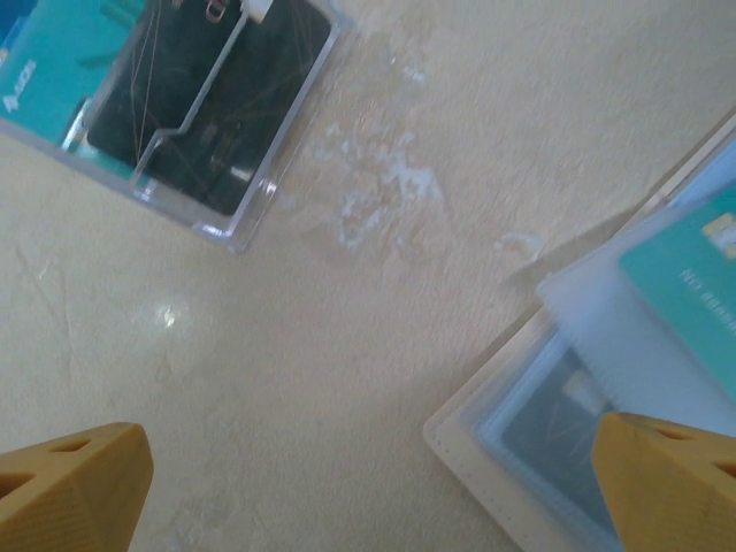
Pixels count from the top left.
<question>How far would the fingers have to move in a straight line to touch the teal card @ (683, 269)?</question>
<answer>95 mm.</answer>
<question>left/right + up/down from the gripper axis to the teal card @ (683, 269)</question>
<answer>Right 84 mm and up 21 mm.</answer>
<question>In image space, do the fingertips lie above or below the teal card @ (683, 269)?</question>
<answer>Below.</answer>
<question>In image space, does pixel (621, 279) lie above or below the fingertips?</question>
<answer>Above.</answer>
